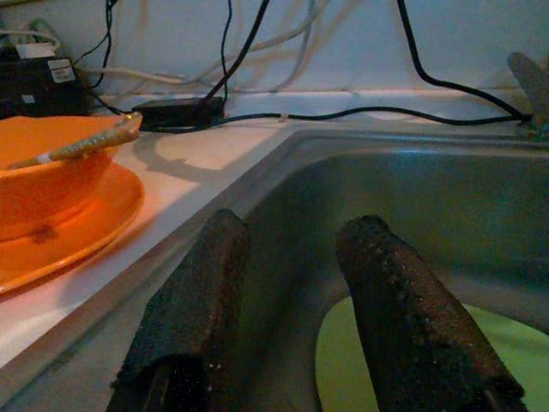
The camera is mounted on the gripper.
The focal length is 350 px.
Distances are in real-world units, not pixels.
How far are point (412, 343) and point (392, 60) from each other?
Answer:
413 mm
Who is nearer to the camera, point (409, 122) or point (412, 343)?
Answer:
Point (412, 343), I think.
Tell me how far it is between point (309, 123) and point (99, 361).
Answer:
Close to 372 mm.
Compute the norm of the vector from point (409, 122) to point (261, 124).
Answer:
193 mm or so.
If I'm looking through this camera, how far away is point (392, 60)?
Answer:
Roughly 407 mm from the viewpoint.
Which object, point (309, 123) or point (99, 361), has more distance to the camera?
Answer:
Point (309, 123), by depth.
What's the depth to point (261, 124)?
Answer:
It's 475 mm away.
